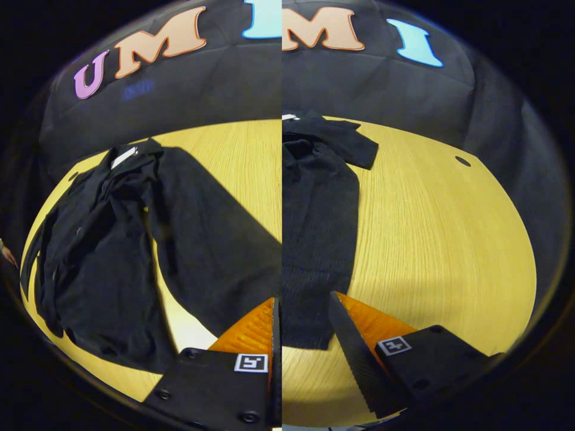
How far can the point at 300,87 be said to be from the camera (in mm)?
590

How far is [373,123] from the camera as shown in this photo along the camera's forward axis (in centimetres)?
57.4

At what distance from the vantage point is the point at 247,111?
1.889 feet

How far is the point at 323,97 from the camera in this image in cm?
59.2

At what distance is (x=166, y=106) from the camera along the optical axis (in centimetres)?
47.9

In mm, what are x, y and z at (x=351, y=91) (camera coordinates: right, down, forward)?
(222, -488, 528)

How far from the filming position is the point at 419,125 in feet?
1.631

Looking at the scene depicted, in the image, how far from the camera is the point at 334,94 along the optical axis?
0.566 m

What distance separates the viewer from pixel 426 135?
0.508 meters

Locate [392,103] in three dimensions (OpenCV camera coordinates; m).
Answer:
(0.352, -0.436, 0.490)

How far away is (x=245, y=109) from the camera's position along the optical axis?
573 mm

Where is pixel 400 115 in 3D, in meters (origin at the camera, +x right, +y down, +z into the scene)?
(0.382, -0.393, 0.508)
